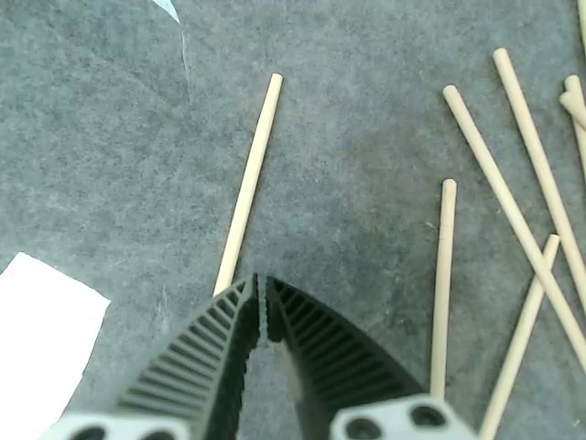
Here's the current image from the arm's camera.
Prompt: Give me the range from the camera to the grey tabletop near (367, 111). No need to be exact.
Response: 0.18 metres

Prompt: Less than 0.12 metres from the camera: is that where the surface at (244, 76) is?
Response: no

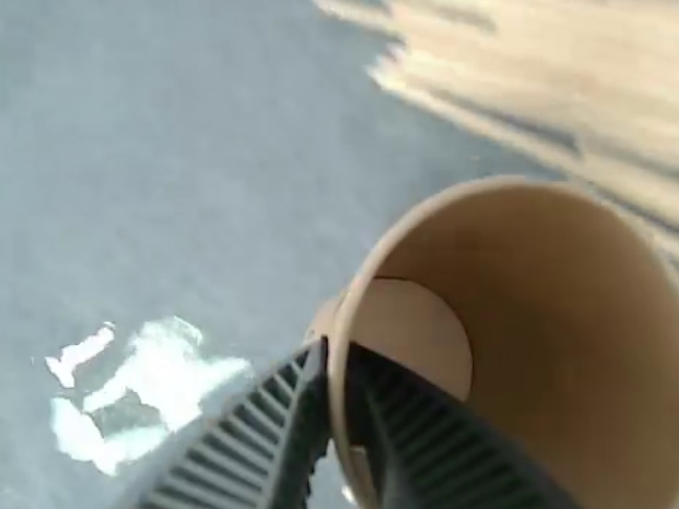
Prompt: Give me the range from the camera to the surface at (476, 483). No need to be exact.
Response: 0.09 metres

Prompt: Less than 0.49 metres from the camera: is that where the surface at (410, 70) is?
Response: yes

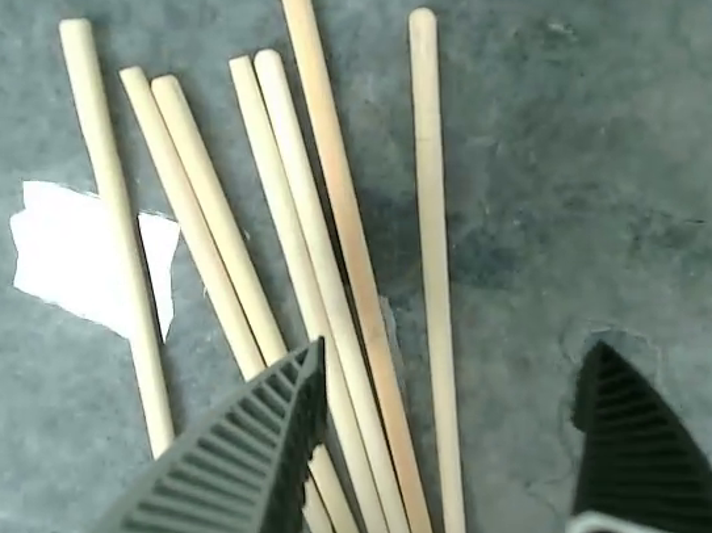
Prompt: Give me the range from the camera to the white scrap near (67, 254). No need to be exact.
Response: 0.14 metres

Prompt: Less than 0.066 metres from the camera: is that where the surface at (129, 259) is?
Response: no

